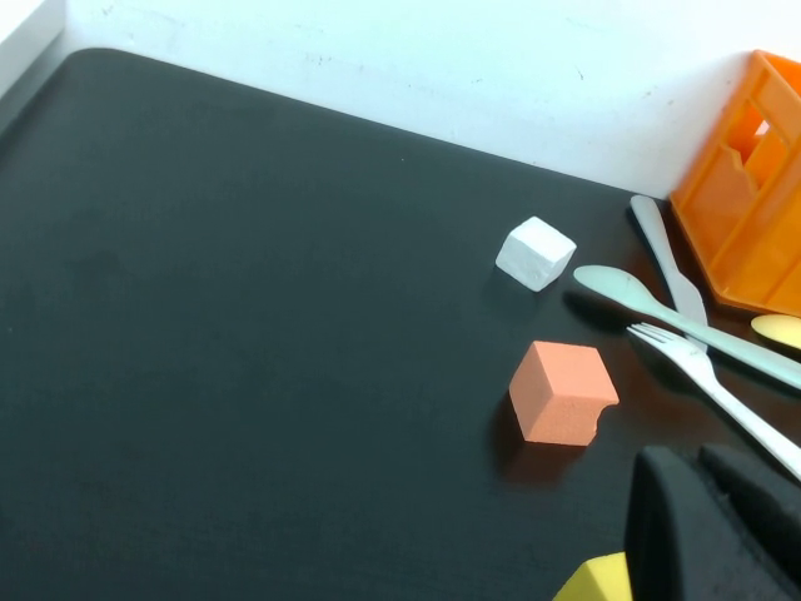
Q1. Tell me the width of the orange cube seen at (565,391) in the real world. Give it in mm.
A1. 60 millimetres

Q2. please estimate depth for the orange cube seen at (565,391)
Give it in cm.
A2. 36.0 centimetres

